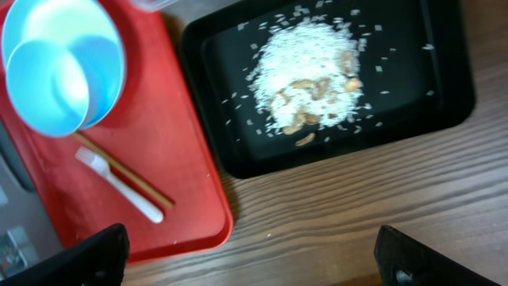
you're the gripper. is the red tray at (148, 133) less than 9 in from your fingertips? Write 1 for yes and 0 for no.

0

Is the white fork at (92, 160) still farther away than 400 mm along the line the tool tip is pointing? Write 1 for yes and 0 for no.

0

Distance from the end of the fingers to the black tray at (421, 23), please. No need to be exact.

30 cm

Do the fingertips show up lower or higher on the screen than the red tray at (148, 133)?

lower

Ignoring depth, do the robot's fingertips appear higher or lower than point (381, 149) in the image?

lower

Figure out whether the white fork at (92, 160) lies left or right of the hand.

left

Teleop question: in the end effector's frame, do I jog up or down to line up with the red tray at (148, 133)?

down

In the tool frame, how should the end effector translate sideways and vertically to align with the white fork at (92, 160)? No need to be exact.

left 24 cm and down 11 cm

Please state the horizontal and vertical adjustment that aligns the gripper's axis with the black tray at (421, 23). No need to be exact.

right 18 cm and up 7 cm

